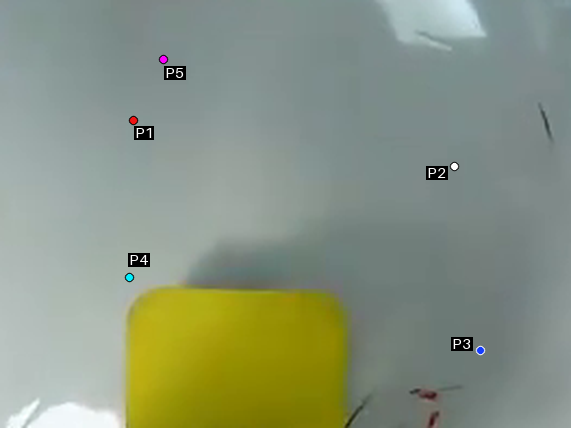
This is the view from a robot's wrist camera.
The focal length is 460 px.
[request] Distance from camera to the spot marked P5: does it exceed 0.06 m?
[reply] Yes.
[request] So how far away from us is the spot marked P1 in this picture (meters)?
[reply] 0.14 m.
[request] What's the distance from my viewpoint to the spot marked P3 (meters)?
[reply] 0.13 m.
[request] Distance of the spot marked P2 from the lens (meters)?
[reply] 0.14 m.
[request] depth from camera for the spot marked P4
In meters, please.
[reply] 0.13 m.
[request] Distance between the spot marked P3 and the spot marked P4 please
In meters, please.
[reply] 0.11 m.
